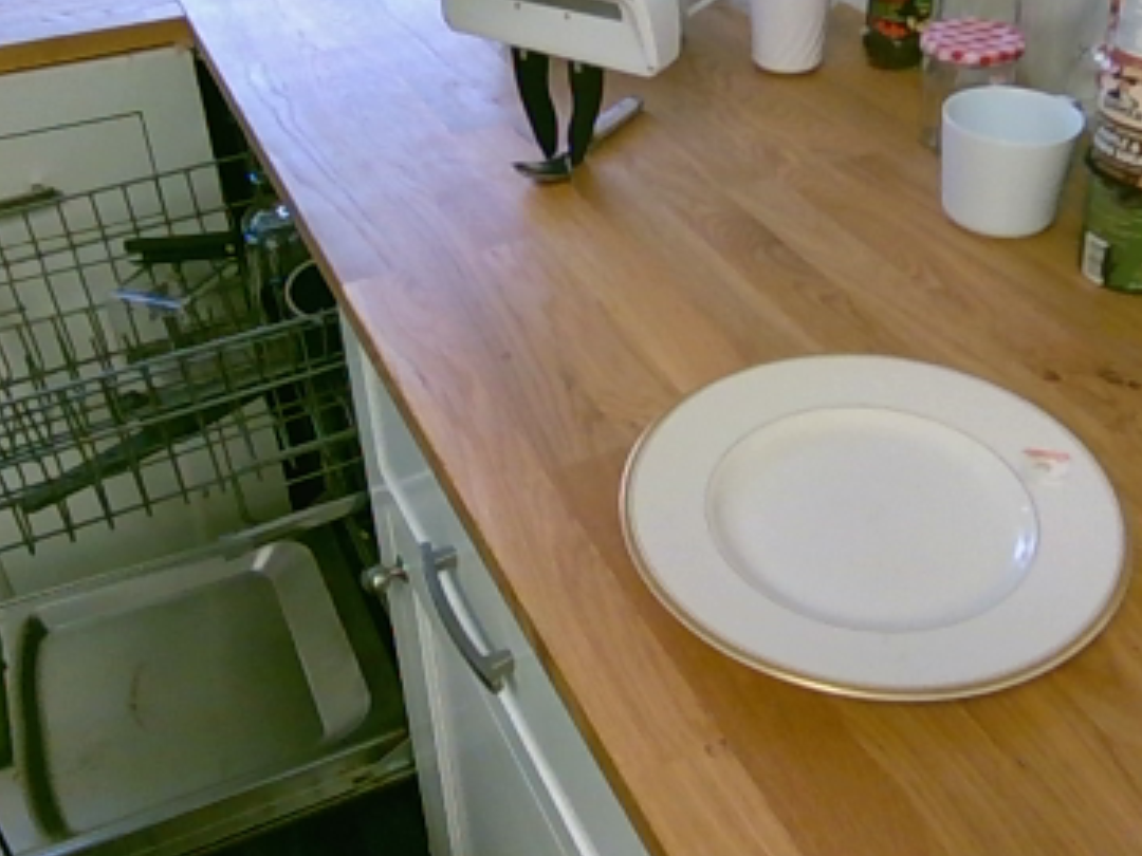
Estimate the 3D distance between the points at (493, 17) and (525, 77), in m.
0.05
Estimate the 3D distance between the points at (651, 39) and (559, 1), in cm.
8.4
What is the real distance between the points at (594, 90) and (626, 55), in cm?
5.9
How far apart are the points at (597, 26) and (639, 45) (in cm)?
3.7
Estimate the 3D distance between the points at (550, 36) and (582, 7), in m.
0.04
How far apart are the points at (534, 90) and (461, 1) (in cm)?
8.8
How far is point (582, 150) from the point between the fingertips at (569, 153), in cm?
2.8
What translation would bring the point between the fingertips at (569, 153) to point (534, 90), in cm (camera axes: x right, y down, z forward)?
-2.5, -4.7, -3.1
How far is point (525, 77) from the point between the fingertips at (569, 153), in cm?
7.3
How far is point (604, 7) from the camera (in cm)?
88.4
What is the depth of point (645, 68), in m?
0.89
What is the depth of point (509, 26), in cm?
93.8
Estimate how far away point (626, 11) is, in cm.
87.0
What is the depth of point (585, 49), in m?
0.91
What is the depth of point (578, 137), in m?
0.97
